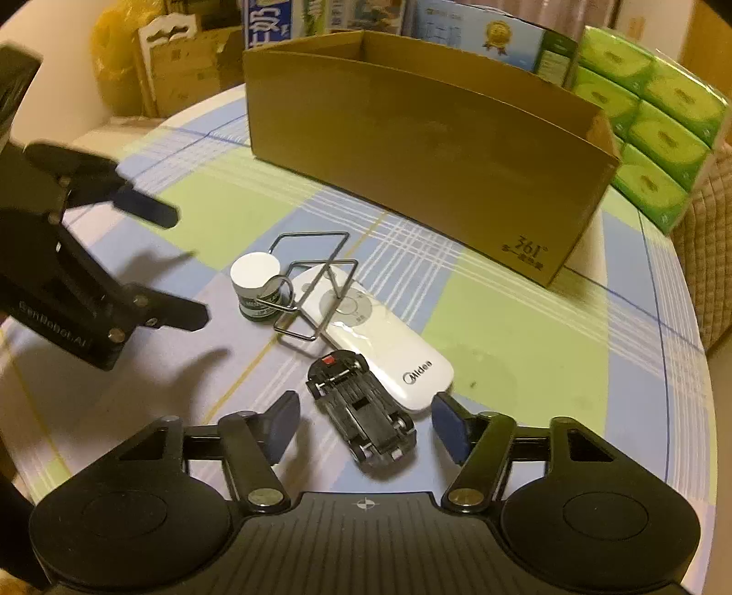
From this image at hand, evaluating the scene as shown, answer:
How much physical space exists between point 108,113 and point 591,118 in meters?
1.88

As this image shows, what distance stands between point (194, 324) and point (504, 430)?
0.485 ft

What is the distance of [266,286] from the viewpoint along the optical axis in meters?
0.19

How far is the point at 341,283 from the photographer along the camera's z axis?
216 millimetres

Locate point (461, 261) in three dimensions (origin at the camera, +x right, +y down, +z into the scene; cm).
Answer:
(7.7, -4.5, 26.6)

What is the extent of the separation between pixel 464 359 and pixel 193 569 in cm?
19.4

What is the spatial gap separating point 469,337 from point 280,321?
0.12 meters

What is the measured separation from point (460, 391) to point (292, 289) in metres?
0.12

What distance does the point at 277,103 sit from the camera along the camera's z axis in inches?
10.62

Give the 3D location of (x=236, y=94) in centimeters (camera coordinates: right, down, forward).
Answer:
(-23.0, -39.3, 48.0)

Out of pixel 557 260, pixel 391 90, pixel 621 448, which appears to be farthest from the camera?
pixel 557 260

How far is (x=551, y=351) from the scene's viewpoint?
21.9 centimetres

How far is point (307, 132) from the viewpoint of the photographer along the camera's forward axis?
279 mm

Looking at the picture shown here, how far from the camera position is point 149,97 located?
994 mm

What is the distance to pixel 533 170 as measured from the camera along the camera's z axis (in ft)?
0.65

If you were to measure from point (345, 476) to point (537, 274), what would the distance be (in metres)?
0.21

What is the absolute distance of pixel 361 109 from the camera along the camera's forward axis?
9.20 inches

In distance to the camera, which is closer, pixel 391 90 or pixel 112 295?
pixel 112 295

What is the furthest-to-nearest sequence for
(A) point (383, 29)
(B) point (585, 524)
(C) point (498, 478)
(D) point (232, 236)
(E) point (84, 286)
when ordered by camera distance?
(A) point (383, 29), (D) point (232, 236), (E) point (84, 286), (C) point (498, 478), (B) point (585, 524)

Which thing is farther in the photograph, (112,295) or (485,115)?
(485,115)

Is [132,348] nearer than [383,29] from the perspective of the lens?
Yes

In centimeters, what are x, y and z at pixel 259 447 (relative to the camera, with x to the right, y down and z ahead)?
(-2.6, 3.2, 7.6)

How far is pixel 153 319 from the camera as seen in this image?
5.28 inches
